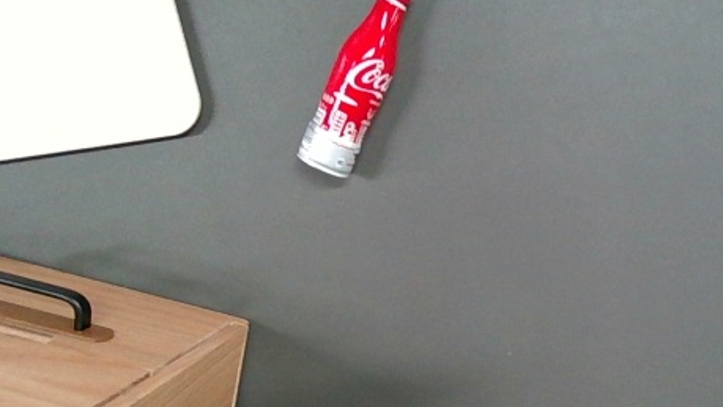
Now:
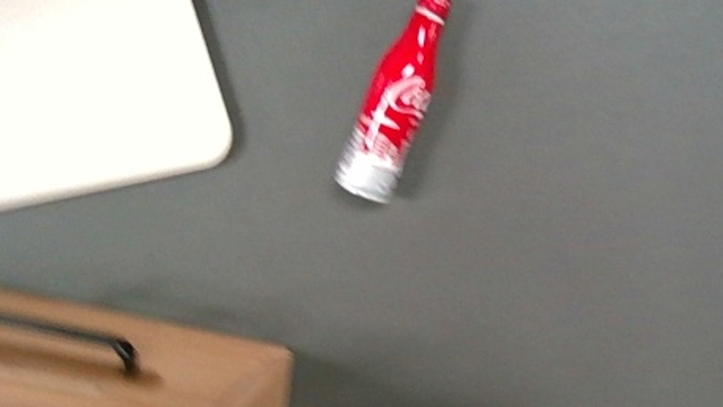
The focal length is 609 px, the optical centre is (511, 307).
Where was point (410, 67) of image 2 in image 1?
[371, 49]
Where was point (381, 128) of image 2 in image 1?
[341, 106]
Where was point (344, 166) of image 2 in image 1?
[305, 142]
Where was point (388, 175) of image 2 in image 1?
[346, 152]
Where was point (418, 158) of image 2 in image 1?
[377, 137]
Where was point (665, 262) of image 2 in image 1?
[615, 251]
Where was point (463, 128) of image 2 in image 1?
[423, 111]
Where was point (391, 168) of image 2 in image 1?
[349, 144]
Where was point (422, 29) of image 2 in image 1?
[385, 13]
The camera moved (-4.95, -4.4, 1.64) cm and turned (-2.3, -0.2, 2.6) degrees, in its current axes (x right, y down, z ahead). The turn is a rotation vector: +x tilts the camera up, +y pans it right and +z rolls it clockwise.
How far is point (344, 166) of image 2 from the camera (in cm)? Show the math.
In image 1: (305, 142)
Lens distortion: small
With the camera's turn undone = (305, 142) rotated by (2.3, 0.2, -2.6) degrees = (297, 125)
Shift in x = 297 − 344 = -47 px
Pixels from centre = 297 − 511 = -214 px
Depth = (focal length × move right − pixels from centre × move ahead) ÷ shift = (609 × (-4.95) − (-214) × 1.64) ÷ (-47) = (-3014.55 − (-350.96)) ÷ (-47) = -2663.59 ÷ (-47) = 56.7 cm
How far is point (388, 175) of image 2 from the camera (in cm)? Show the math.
In image 1: (346, 152)
Lens distortion: small
With the camera's turn undone = (346, 152) rotated by (2.3, 0.2, -2.6) degrees = (339, 134)
Shift in x = 339 − 388 = -49 px
Pixels from centre = 339 − 511 = -172 px
Depth = (focal length × move right − pixels from centre × move ahead) ÷ shift = (609 × (-4.95) − (-172) × 1.64) ÷ (-49) = (-3014.55 − (-282.08)) ÷ (-49) = -2732.47 ÷ (-49) = 55.8 cm
